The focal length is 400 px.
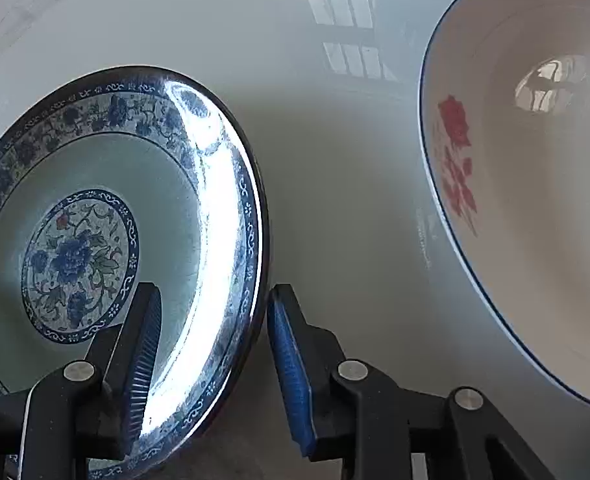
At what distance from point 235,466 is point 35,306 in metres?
0.12

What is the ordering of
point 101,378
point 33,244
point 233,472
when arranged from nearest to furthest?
point 101,378, point 233,472, point 33,244

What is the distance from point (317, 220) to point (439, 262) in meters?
0.04

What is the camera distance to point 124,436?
0.222 ft

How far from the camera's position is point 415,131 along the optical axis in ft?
0.46

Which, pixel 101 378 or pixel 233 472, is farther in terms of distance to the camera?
pixel 233 472

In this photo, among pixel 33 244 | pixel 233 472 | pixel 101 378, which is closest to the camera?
pixel 101 378

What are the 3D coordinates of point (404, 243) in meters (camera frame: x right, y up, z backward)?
(0.036, -0.002, -0.129)

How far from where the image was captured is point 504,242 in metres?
0.11

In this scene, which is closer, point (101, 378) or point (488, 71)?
point (101, 378)

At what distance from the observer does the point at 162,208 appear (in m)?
0.15

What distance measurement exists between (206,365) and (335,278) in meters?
0.05

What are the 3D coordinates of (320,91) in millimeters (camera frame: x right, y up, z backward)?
(12, 60, -155)

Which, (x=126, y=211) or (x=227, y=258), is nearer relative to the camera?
(x=227, y=258)

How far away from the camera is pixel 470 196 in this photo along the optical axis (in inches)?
4.28

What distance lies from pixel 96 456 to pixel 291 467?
0.228 feet

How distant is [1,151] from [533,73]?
0.26m

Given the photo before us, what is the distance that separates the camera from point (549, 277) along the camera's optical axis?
112 mm

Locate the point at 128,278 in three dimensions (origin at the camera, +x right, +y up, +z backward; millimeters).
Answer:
(-65, -16, -147)

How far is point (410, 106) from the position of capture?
143 millimetres

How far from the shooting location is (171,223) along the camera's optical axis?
0.15 meters

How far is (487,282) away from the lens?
0.307 feet

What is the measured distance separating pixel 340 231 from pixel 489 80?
0.07 meters
